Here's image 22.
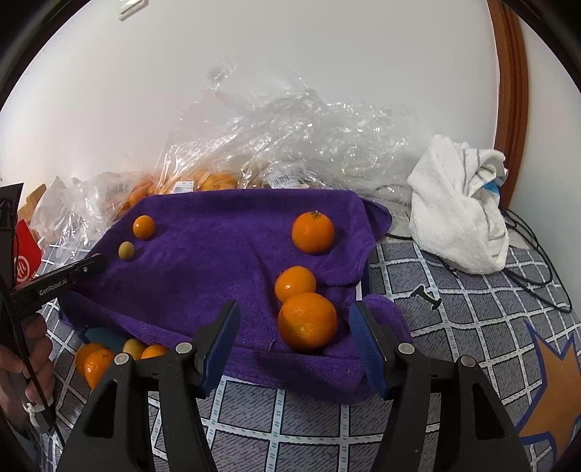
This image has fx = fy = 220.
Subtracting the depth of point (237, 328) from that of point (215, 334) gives -0.022 meters.
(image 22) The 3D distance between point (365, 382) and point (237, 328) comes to 0.079 meters.
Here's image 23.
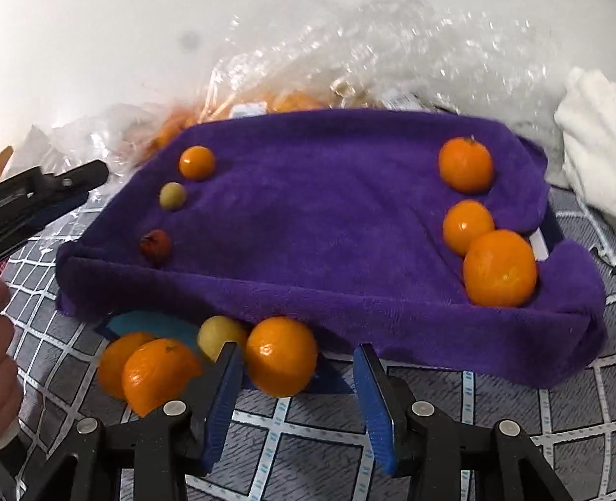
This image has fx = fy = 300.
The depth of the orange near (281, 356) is 0.113 meters.
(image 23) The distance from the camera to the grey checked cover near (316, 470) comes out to 0.102 meters.
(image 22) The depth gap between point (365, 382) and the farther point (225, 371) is 0.024 meters.
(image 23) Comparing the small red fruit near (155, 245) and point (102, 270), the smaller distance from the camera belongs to point (102, 270).
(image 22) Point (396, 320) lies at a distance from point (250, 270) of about 0.140 meters.
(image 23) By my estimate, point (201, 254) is 0.199 meters from the camera.
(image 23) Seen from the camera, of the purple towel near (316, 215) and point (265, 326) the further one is the purple towel near (316, 215).
